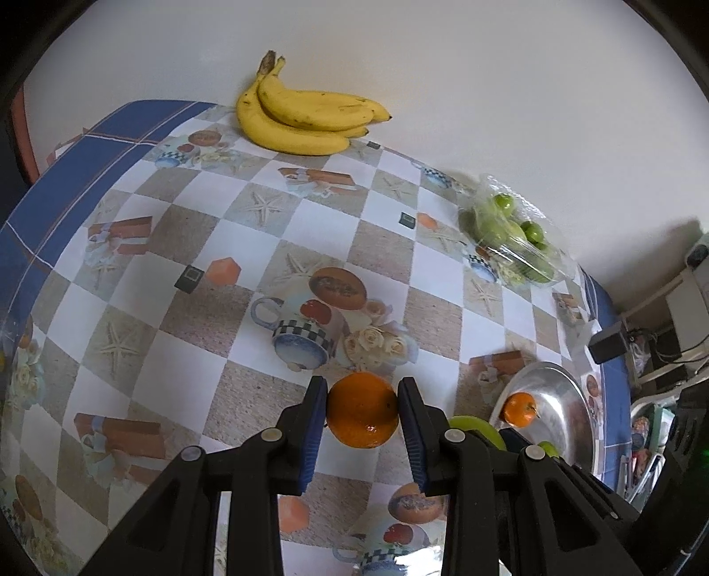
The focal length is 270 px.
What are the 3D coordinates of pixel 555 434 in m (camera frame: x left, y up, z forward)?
(-0.251, -0.157, 0.257)

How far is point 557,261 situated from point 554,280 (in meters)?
0.037

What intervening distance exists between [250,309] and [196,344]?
0.177ft

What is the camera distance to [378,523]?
0.168 meters

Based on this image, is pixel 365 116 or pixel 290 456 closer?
pixel 290 456

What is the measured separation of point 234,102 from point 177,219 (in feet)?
0.951

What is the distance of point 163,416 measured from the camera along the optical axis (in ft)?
0.503

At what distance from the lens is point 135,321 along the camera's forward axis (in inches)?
6.76

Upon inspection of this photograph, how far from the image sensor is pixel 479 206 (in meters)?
0.326

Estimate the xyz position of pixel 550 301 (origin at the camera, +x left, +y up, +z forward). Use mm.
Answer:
(-307, 17, 359)

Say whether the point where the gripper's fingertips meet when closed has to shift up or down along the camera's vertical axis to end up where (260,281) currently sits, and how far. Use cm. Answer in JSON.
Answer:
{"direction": "up", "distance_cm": 6.1}

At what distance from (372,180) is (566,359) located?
0.388m

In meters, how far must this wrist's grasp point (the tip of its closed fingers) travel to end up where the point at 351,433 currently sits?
0.027

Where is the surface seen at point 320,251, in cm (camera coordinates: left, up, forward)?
(3.7, 5.7, 25.5)

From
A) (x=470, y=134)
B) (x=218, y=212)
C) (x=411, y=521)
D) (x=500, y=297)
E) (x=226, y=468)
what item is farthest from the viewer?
(x=470, y=134)

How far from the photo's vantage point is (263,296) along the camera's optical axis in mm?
219

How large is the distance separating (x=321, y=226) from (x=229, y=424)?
8.03 inches

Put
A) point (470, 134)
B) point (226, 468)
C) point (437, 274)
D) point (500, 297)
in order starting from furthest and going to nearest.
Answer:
point (470, 134), point (500, 297), point (437, 274), point (226, 468)

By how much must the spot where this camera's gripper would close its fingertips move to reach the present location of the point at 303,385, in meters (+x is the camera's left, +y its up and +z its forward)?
(0.043, -0.022, 0.071)

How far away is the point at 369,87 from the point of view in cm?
30.4

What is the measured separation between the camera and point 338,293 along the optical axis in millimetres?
244

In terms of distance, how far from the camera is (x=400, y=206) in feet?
1.058

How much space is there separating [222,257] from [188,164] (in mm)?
163

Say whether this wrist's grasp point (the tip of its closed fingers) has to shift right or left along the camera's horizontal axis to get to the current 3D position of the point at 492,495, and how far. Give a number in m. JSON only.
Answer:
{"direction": "right", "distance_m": 0.034}

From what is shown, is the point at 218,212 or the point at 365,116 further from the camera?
the point at 365,116

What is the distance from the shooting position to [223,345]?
19.3 centimetres

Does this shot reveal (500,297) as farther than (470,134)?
No
